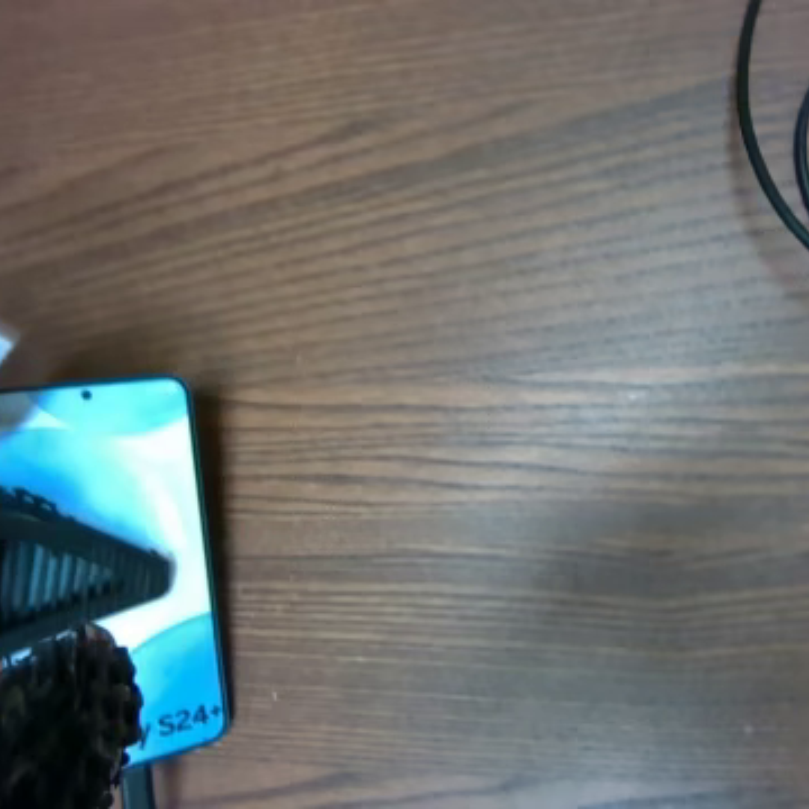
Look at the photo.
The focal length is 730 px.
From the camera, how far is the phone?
The z-distance from the camera to the phone is 29 cm.
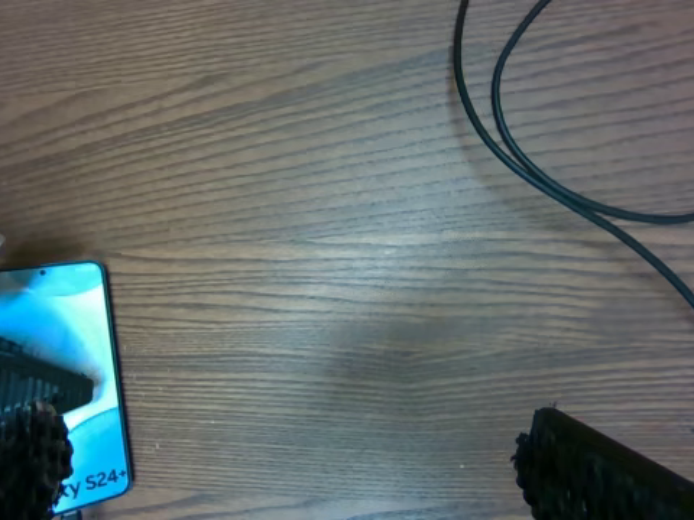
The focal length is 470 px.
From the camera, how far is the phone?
The z-distance from the camera to the phone is 31 cm.
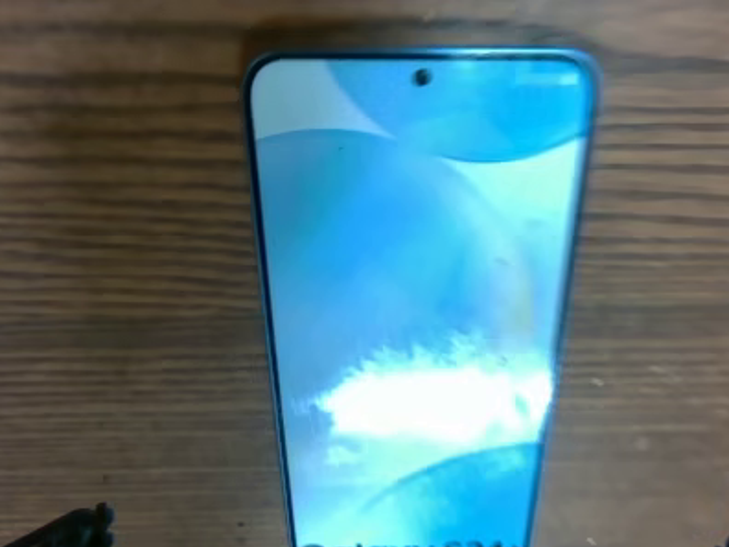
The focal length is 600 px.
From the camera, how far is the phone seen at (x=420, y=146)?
The z-distance from the camera to the phone is 13 cm.
